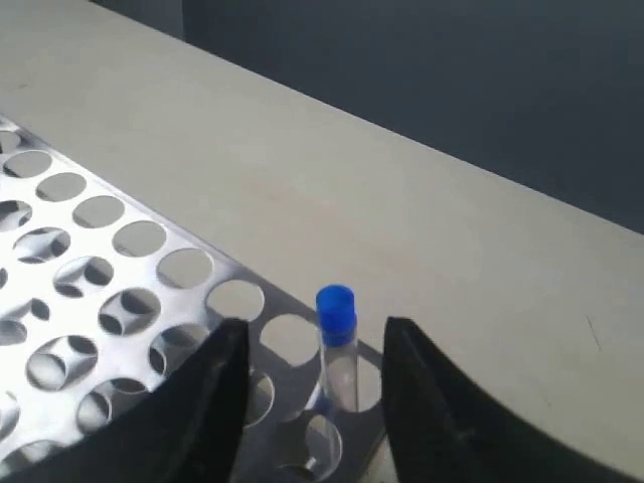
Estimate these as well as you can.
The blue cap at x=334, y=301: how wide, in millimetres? Approx. 11 millimetres.
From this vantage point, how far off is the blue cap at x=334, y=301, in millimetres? Approx. 147 millimetres.
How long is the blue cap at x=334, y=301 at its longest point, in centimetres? Approx. 1.8 centimetres.
